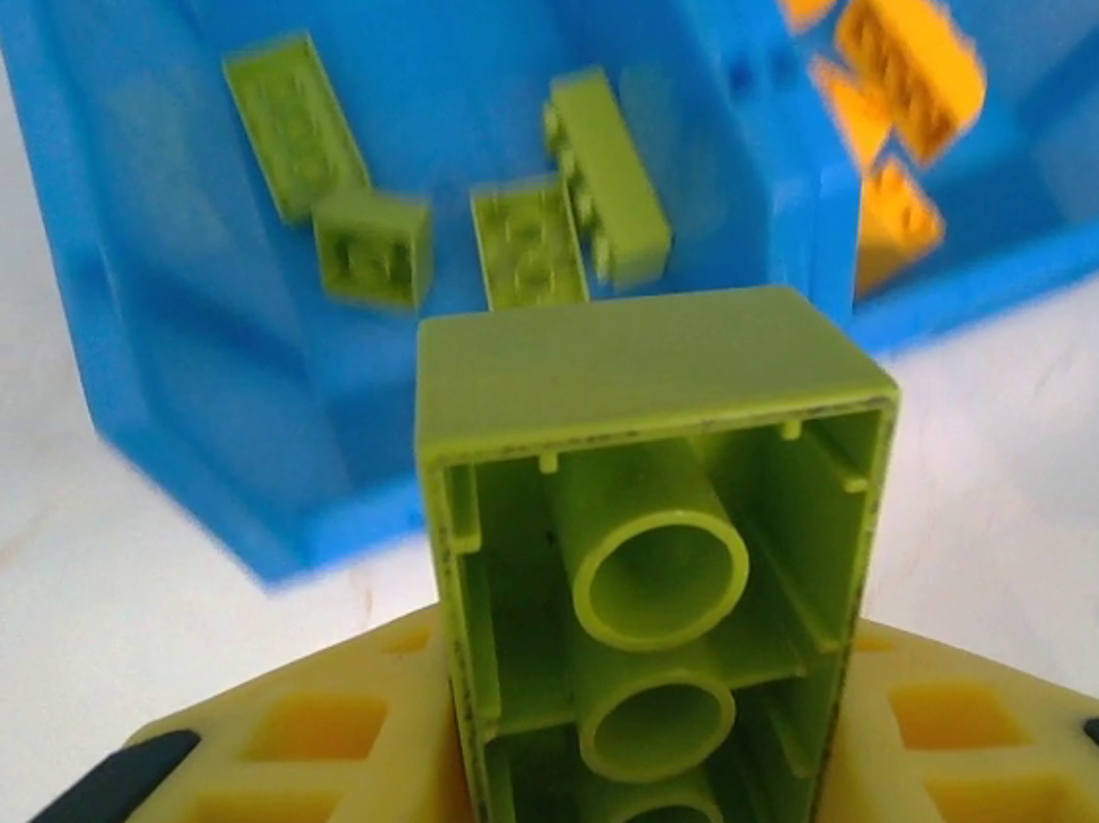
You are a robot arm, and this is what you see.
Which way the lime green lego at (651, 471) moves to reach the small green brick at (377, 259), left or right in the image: left.
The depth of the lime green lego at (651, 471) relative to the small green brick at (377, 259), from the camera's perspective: closer.
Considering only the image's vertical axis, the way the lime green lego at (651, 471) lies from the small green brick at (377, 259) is down.
